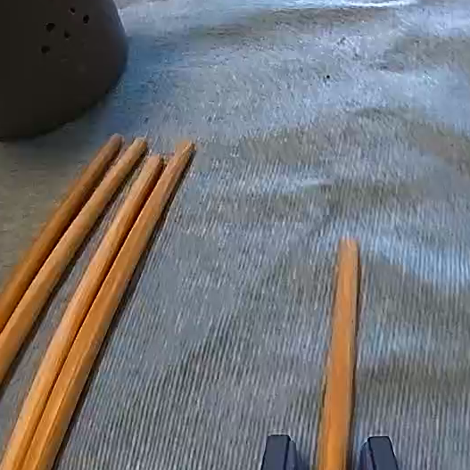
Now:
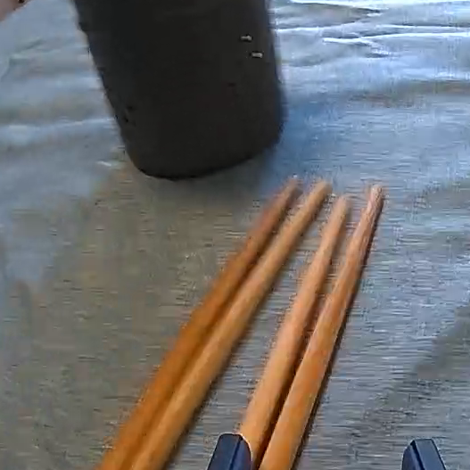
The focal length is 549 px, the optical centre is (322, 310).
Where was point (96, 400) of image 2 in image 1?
out of view
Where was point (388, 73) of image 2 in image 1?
[242, 3]
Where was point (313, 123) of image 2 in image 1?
[152, 68]
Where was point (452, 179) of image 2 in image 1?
[276, 129]
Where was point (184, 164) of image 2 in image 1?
[15, 128]
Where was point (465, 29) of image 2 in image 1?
out of view
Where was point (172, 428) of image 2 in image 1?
out of view
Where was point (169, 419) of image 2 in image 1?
out of view
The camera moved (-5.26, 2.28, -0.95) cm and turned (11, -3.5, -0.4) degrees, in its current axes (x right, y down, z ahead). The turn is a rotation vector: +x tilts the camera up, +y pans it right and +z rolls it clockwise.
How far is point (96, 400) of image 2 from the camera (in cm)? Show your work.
Same point in image 1: out of view, so can't triangulate
Depth ~ 15.2 cm
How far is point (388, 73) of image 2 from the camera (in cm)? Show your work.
Same point in image 1: (242, 3)
Lens distortion: too large to triangulate
Depth ~ 25.0 cm
